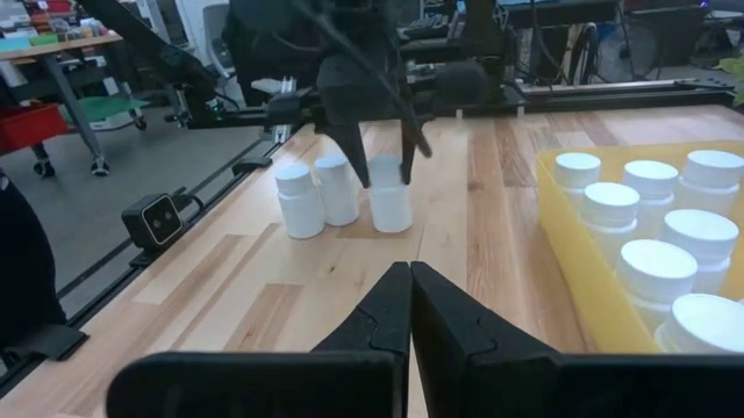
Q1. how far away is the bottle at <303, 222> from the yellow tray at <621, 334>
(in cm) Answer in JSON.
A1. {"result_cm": 28.5}

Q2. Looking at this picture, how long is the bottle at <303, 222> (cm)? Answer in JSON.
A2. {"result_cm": 7.6}

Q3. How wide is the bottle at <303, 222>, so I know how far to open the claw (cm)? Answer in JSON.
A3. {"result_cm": 4.0}

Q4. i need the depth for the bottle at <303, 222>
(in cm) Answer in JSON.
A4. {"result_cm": 39.0}

